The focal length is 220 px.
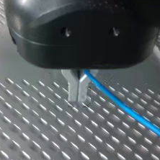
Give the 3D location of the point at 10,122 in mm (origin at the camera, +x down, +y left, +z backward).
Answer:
(47, 75, -231)

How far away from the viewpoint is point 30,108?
0.25m

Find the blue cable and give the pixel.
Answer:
(137, 116)

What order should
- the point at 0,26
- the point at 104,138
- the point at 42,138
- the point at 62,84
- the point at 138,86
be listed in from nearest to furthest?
the point at 42,138
the point at 104,138
the point at 62,84
the point at 138,86
the point at 0,26

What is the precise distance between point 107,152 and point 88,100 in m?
0.07

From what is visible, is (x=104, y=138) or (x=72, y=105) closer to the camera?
(x=104, y=138)

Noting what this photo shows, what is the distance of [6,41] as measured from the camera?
333mm

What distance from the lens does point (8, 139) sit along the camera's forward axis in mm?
217

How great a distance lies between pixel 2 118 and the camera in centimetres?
23.3

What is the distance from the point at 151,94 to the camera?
32.4cm

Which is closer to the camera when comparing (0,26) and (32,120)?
(32,120)

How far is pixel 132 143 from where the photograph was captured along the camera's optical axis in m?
0.25

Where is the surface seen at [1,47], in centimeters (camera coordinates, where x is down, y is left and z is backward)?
(-4.8, 11.7, -31.8)

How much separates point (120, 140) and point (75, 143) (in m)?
0.05

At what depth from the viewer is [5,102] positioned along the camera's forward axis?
24.9cm

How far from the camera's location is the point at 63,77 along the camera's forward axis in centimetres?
30.4

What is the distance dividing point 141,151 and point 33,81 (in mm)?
155

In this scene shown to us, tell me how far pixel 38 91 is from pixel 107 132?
9.8cm
